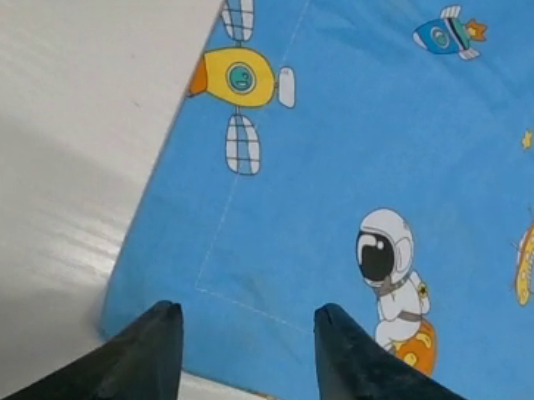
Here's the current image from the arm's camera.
[request] How far ahead of the fingertips is the cloth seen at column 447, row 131, measured along the gripper's pointing direction, in centimetres?
[reply] 13.1 centimetres
[request] Which way should the end effector shift to line up with the cloth, left or right?
[reply] right
